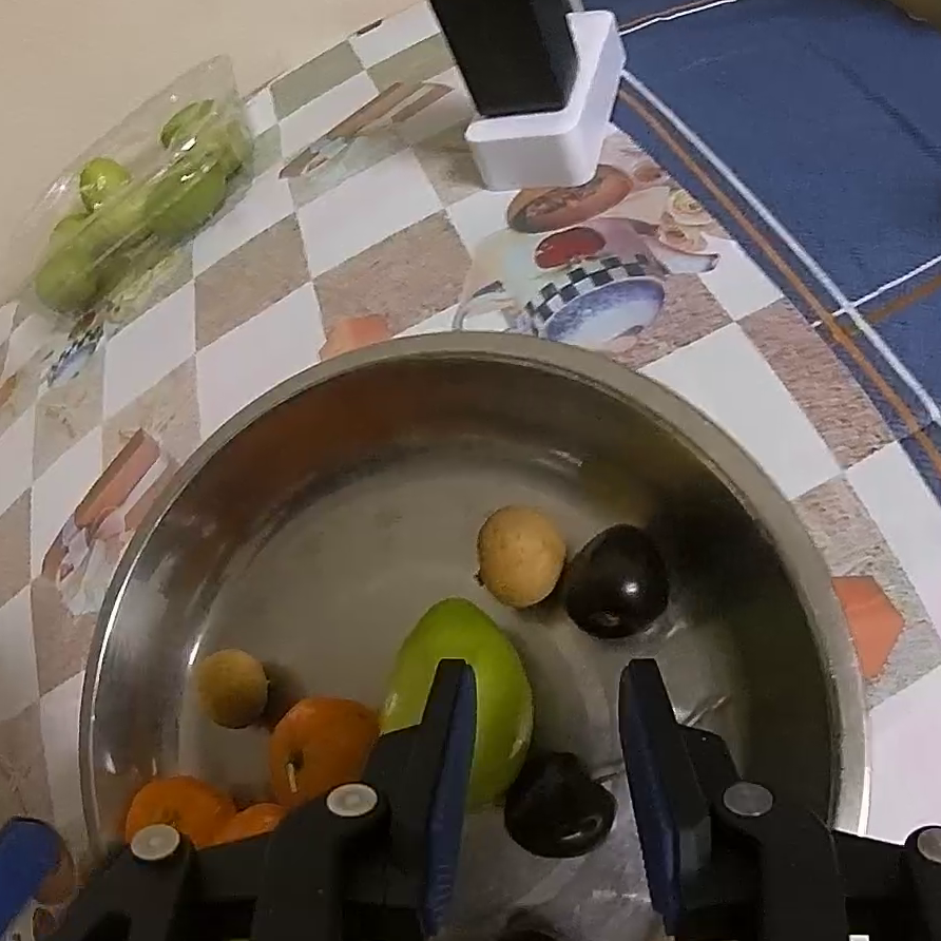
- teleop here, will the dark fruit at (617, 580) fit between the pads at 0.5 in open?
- No
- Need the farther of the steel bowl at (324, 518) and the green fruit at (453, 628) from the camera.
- The steel bowl
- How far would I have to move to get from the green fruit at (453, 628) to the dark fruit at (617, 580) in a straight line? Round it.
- 4 cm
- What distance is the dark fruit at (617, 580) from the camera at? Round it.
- 16 cm
